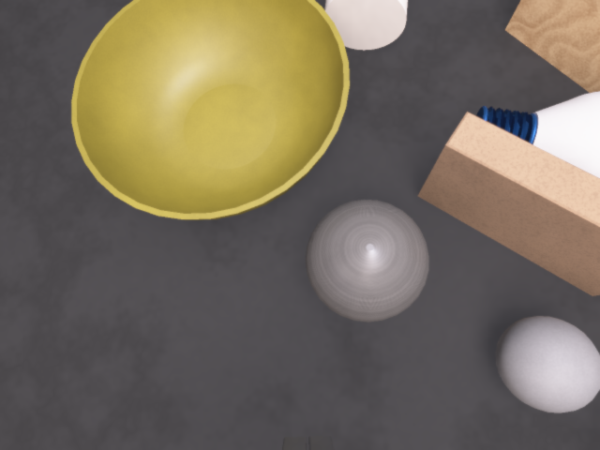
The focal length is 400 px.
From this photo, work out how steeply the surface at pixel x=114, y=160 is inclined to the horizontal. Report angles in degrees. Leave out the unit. 64
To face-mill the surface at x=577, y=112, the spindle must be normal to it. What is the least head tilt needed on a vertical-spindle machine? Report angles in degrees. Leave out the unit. 34
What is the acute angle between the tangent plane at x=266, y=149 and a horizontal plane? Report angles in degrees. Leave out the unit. 4
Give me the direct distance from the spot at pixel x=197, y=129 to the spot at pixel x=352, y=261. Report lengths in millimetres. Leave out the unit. 147
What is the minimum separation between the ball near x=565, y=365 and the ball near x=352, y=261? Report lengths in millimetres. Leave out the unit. 44
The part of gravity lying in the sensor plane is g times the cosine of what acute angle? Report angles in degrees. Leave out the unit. 74
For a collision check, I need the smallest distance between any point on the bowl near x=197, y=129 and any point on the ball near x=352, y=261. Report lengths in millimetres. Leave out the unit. 22
